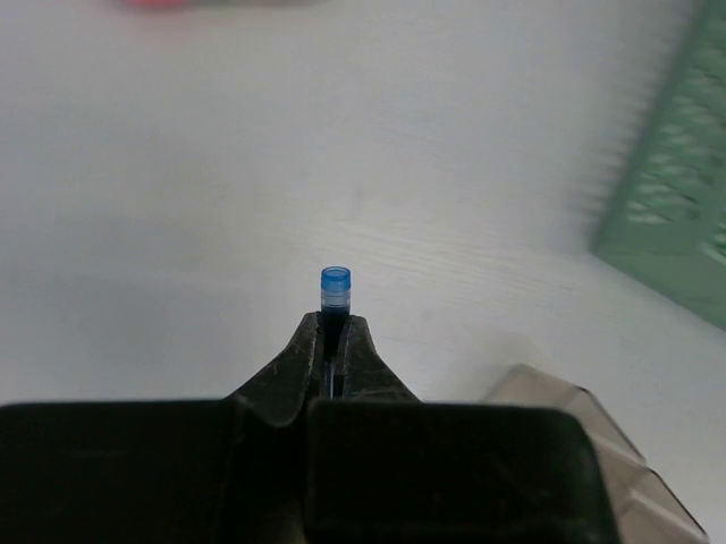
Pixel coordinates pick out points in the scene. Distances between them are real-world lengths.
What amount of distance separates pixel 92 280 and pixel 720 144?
0.418m

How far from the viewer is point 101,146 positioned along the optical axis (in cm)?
24.9

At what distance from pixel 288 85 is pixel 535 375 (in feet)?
0.847

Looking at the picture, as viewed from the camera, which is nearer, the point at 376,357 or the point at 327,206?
the point at 376,357

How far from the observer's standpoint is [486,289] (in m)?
0.306

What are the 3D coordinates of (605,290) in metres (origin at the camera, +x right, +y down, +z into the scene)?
(0.185, 0.011, 0.327)

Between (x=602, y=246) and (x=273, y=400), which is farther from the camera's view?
(x=602, y=246)

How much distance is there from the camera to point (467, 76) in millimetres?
292

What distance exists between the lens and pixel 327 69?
10.73 inches

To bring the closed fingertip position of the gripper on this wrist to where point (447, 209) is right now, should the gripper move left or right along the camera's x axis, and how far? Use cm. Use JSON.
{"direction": "right", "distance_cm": 6.7}

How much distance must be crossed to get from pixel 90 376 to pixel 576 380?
32.7 cm

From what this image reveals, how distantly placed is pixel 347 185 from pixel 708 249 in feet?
0.755

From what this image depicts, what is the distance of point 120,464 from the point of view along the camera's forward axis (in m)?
0.031

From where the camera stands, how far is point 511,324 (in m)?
0.312

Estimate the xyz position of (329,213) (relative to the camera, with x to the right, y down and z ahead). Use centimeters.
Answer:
(-1.6, -3.9, 28.0)

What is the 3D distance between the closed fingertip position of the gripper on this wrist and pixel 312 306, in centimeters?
13.4

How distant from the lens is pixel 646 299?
33.6 cm

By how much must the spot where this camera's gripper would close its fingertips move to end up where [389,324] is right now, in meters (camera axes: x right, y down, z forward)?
(0.028, 0.015, 0.144)

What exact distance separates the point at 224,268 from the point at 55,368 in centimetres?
11.1

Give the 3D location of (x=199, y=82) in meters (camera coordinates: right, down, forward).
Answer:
(-0.091, -0.113, 0.258)

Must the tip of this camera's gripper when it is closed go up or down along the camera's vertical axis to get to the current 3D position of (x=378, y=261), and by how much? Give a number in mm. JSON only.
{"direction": "up", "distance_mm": 27}

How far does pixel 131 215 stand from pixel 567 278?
292 mm

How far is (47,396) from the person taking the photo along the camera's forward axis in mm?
253

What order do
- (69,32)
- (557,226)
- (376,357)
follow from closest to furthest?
(376,357) < (69,32) < (557,226)

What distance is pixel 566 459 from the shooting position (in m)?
0.031

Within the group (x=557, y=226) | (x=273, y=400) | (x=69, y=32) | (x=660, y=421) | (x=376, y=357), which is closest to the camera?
(x=273, y=400)

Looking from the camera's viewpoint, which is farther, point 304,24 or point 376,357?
point 304,24
